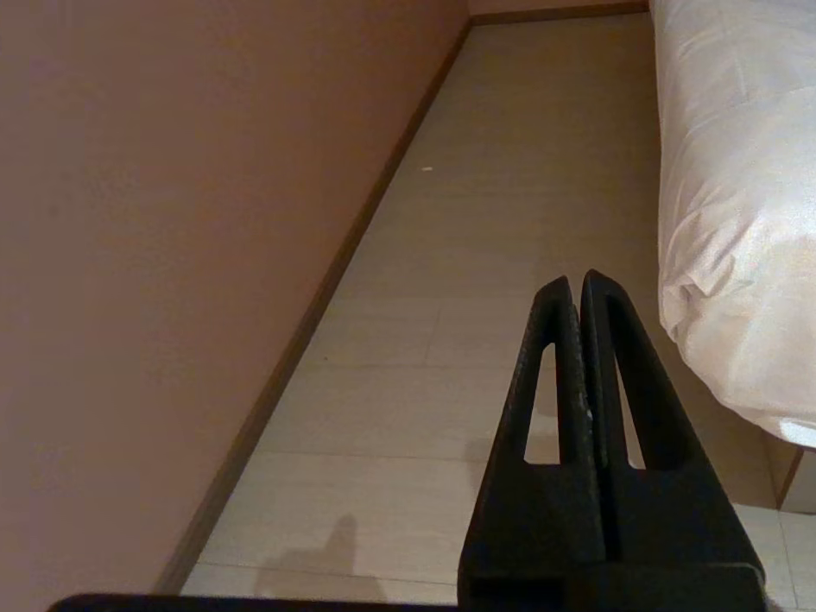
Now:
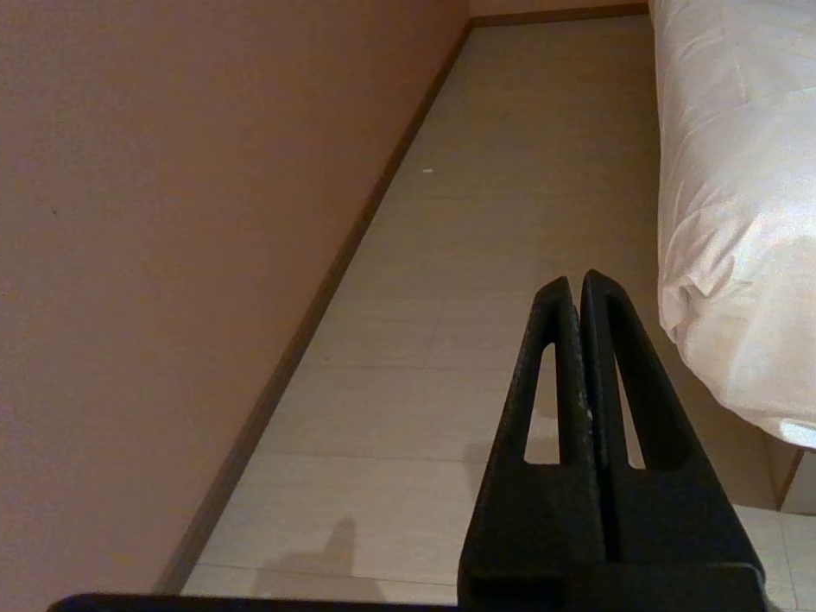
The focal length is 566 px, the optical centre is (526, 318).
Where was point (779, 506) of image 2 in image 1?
[779, 505]
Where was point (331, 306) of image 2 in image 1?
[330, 304]
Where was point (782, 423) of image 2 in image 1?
[782, 422]
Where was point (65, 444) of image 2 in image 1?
[64, 444]
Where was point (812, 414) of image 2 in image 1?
[812, 414]
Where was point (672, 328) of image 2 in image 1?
[672, 327]
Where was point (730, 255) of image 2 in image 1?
[731, 255]
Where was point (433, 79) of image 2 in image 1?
[432, 77]
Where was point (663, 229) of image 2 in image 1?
[663, 228]
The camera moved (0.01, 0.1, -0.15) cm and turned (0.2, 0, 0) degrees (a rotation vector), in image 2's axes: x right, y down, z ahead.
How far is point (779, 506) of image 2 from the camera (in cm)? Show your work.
Same point in image 1: (779, 505)
Lens distortion: small
Corrected for the turn = (779, 505) rotated by (-0.2, 0, 0) degrees = (779, 507)
Parallax in y = 507 - 506 = 1 px, too small to triangulate
Estimated depth ≈ 77.4 cm
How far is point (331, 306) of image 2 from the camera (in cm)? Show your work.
Same point in image 1: (330, 304)
Lens distortion: small
Corrected for the turn = (330, 304) rotated by (-0.2, 0, 0) degrees = (330, 306)
Parallax in x = 330 - 331 = -1 px, too small to triangulate
Estimated depth ≈ 119.9 cm
